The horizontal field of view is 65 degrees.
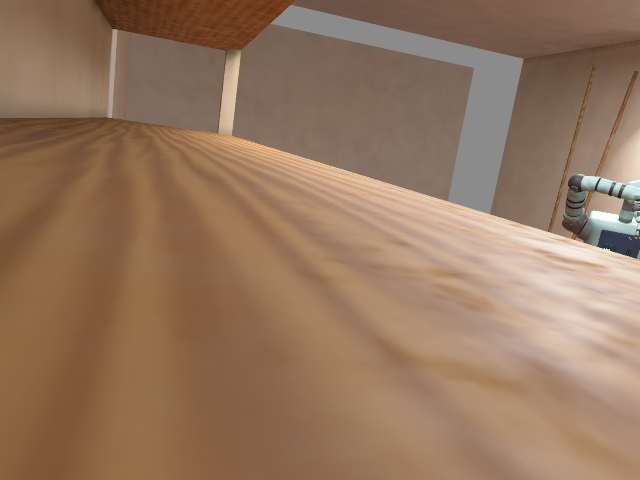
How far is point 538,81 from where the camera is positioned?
22.370 feet

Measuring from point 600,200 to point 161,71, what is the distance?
6007 millimetres

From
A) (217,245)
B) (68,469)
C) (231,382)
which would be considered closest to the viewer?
(68,469)

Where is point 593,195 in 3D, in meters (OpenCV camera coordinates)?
(3.159, -0.514, 5.794)

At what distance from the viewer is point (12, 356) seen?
0.270 feet

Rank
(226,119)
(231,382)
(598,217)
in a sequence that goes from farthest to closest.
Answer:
(598,217), (226,119), (231,382)

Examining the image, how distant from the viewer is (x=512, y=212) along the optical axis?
7.106 m

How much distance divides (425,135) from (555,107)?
245.6 cm

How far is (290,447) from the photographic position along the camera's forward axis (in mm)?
69

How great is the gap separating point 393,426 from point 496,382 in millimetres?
32

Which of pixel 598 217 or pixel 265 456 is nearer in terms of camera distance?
pixel 265 456

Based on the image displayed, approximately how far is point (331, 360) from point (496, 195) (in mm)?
7863

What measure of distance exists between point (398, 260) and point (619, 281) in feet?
0.346

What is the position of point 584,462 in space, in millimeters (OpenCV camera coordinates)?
(40, 34, 76)

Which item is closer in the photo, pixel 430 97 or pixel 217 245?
pixel 217 245

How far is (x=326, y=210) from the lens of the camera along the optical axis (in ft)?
1.012

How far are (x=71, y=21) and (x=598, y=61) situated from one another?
6.222 metres

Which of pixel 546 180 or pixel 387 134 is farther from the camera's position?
pixel 387 134

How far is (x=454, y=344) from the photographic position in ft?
0.384

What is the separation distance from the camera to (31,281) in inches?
4.59

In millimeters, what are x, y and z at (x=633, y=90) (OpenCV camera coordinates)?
(3378, -1611, 5405)

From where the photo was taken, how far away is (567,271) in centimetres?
22.8

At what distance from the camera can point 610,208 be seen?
5560 mm
